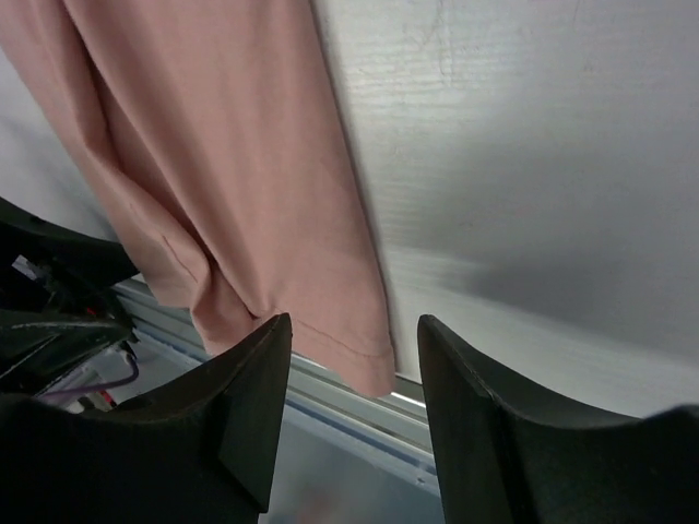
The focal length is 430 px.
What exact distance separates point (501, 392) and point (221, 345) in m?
0.206

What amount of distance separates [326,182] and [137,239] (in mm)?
175

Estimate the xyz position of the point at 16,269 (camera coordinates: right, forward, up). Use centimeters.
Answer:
(-23.9, 29.7, 0.0)

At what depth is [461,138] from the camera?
0.122 meters

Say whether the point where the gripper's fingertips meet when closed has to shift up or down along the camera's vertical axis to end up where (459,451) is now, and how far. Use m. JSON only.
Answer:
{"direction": "down", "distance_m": 0.021}

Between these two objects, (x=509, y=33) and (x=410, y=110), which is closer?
(x=509, y=33)

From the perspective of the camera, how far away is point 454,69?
0.111 m

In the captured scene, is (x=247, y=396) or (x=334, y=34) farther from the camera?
(x=334, y=34)

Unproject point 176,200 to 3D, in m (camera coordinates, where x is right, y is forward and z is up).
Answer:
(-0.094, 0.222, 0.036)

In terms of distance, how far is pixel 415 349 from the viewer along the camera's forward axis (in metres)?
0.196

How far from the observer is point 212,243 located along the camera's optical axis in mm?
216

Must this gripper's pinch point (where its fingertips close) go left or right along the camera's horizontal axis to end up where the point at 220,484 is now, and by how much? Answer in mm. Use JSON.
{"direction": "left", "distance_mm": 23}

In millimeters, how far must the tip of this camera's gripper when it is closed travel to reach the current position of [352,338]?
58

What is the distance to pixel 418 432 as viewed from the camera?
0.779ft

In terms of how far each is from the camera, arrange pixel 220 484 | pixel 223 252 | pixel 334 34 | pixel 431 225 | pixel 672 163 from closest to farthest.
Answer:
pixel 220 484, pixel 672 163, pixel 334 34, pixel 431 225, pixel 223 252

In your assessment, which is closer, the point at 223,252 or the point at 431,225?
the point at 431,225

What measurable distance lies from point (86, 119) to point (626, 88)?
22.6 cm

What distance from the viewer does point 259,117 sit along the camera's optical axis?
161 mm

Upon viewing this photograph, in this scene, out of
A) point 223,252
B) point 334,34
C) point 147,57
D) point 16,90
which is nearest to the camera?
point 334,34

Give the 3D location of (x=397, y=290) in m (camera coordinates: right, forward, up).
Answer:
(0.016, 0.178, -0.009)

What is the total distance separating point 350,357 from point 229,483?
0.443ft

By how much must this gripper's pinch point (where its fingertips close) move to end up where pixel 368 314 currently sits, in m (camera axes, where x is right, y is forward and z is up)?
(0.006, 0.040, -0.002)

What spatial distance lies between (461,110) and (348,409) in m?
0.206

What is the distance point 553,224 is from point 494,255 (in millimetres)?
23

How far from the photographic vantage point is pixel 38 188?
36.0cm

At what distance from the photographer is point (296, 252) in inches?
7.89

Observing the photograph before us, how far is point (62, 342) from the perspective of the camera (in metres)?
0.249
